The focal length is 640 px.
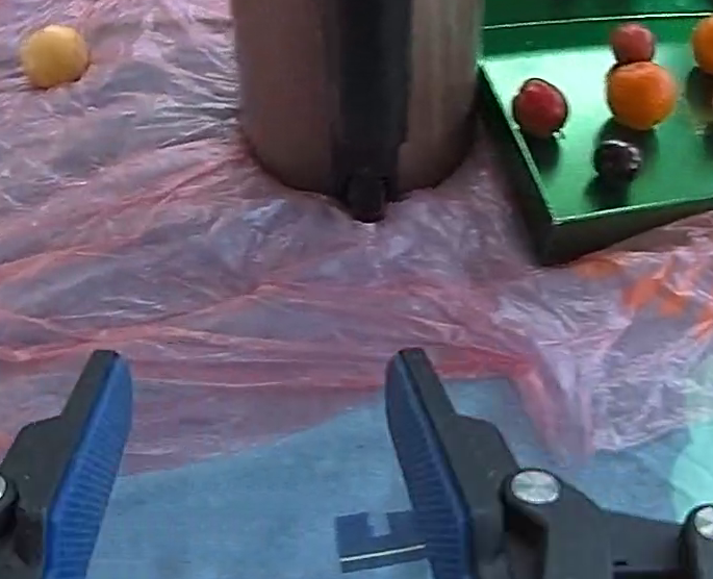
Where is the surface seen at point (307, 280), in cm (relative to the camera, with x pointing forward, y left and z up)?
(30.7, 2.3, 0.4)

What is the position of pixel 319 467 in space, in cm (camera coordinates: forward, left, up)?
(26.0, 1.4, -7.4)

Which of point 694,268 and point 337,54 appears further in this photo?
point 694,268

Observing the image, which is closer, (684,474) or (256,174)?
(684,474)

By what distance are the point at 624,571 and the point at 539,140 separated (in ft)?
1.08

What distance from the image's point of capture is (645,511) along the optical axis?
9.49 inches

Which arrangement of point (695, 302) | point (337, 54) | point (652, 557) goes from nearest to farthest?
point (652, 557)
point (337, 54)
point (695, 302)

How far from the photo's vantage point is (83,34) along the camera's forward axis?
0.44m

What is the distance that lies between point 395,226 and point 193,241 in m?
0.10

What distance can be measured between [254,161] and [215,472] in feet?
0.63

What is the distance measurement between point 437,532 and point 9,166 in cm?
37.4

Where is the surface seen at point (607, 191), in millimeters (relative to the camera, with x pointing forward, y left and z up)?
(345, -145, 52)

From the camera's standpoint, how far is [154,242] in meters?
0.32

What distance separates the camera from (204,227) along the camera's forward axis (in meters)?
0.33

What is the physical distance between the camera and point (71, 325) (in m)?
0.29

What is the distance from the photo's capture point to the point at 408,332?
11.38 inches

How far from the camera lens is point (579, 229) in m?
0.30

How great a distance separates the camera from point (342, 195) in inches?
13.37

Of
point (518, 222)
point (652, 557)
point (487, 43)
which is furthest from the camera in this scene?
point (487, 43)

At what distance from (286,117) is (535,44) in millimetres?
215

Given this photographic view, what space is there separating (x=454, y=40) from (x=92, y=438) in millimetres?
266

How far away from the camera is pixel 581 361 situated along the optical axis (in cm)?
27.2

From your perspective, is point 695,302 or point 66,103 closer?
point 695,302
